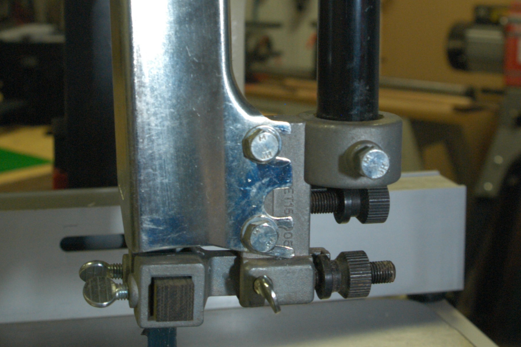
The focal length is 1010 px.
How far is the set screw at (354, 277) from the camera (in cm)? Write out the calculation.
Edge pixels: (315, 275), (395, 273)
Real span ~ 2.9 cm
Apparent span = sqrt((395 - 315)**2 + (275 - 273)**2) = 80 px
Depth = focal length * real span / apparent span = 1010 * 2.9 / 80 = 36.6 cm
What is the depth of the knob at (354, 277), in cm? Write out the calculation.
Edge pixels: (315, 274), (395, 273)
Real span ~ 2.9 cm
Apparent span = sqrt((395 - 315)**2 + (274 - 273)**2) = 80 px
Depth = focal length * real span / apparent span = 1010 * 2.9 / 80 = 36.6 cm
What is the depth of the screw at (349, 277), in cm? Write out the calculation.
Edge pixels: (315, 275), (395, 272)
Real span ~ 2.9 cm
Apparent span = sqrt((395 - 315)**2 + (275 - 272)**2) = 80 px
Depth = focal length * real span / apparent span = 1010 * 2.9 / 80 = 36.6 cm
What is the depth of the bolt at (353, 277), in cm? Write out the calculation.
Edge pixels: (315, 274), (395, 273)
Real span ~ 2.9 cm
Apparent span = sqrt((395 - 315)**2 + (274 - 273)**2) = 80 px
Depth = focal length * real span / apparent span = 1010 * 2.9 / 80 = 36.6 cm
